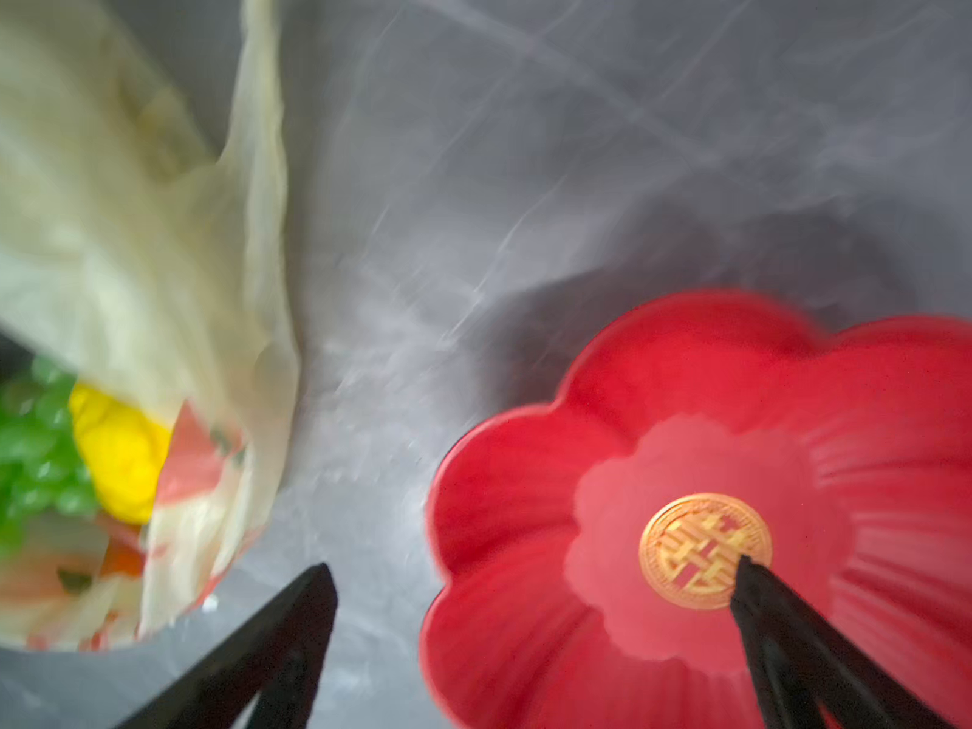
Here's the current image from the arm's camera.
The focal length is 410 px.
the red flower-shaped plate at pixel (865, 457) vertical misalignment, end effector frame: Down 2.8 centimetres.
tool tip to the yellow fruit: 17.8 centimetres.
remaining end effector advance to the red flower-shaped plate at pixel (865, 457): 7.3 centimetres.
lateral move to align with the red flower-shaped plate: Right 14.3 centimetres.
